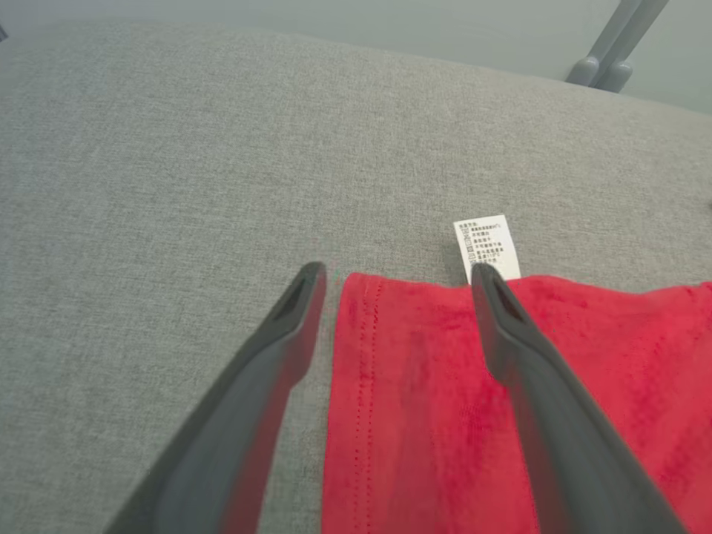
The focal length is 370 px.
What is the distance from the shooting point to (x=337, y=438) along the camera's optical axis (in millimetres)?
138

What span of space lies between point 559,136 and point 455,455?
209 millimetres

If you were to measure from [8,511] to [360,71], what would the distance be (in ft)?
0.91

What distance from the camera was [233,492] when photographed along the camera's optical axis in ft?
0.20

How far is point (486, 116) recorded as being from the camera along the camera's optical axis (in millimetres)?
231

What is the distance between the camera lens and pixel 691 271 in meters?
0.18

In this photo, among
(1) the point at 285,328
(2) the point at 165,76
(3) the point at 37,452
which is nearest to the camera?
(1) the point at 285,328

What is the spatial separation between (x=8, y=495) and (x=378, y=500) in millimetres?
128

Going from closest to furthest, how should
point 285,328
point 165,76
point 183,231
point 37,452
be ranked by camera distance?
point 285,328 < point 37,452 < point 183,231 < point 165,76

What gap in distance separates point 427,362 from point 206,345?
9.0cm

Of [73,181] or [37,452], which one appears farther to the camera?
[73,181]

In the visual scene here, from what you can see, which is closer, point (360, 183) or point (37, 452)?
point (37, 452)

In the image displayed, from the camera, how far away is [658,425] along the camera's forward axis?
0.13m

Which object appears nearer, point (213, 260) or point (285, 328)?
point (285, 328)

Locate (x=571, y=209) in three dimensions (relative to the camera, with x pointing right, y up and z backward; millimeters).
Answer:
(124, 33, -197)

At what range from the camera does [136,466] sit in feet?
0.44

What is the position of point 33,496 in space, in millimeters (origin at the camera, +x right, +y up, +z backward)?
(-111, -79, -129)

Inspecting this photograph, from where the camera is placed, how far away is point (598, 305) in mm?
159

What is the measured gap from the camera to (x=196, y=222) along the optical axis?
7.02 inches

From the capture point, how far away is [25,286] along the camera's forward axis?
161 mm

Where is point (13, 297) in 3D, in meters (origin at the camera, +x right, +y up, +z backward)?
(-0.144, -0.013, -0.158)

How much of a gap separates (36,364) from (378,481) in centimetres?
13.9
